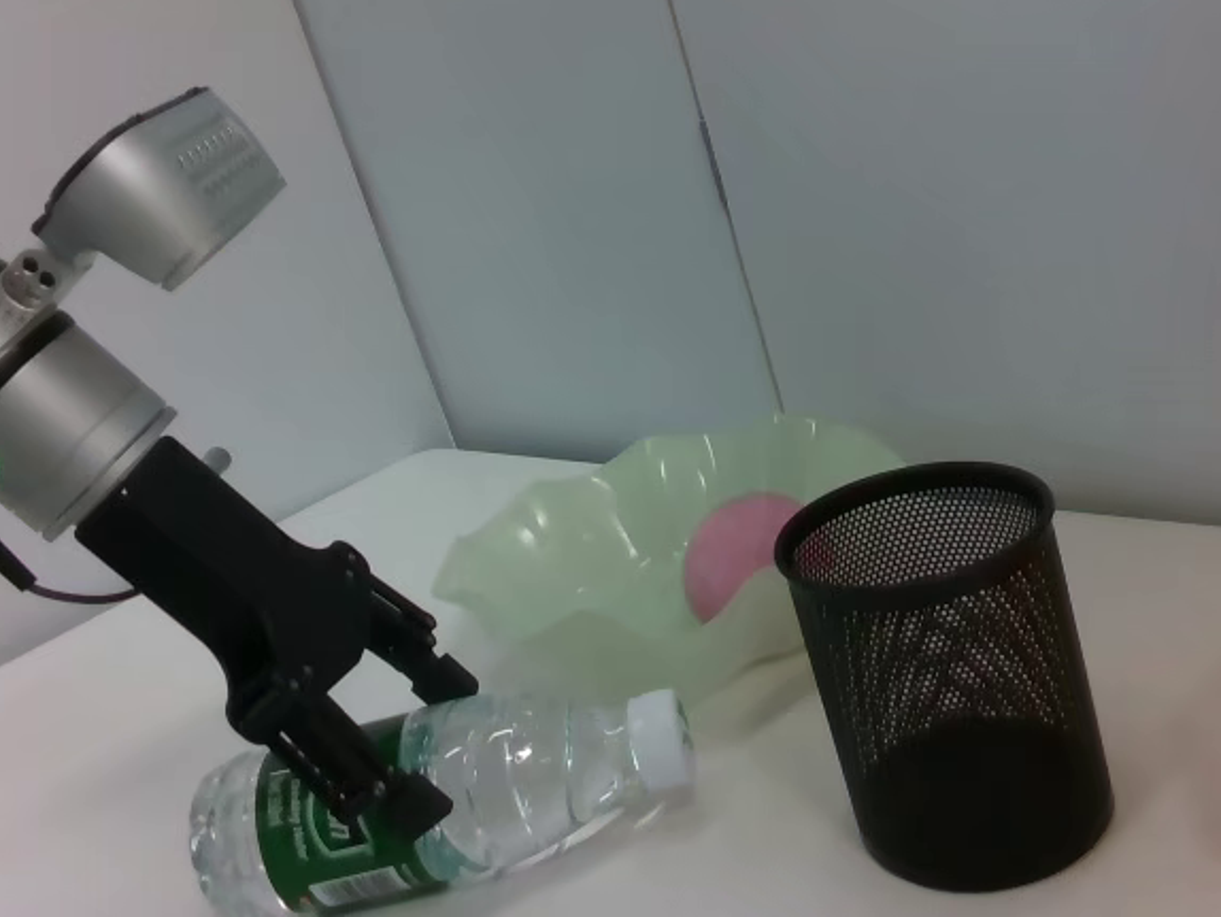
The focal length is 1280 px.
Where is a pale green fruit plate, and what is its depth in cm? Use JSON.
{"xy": [571, 577], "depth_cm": 64.7}
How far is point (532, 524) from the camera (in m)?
0.653
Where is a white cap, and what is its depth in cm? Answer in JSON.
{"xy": [660, 741], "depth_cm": 45.4}
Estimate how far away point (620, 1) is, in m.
0.682
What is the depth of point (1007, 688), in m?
0.362
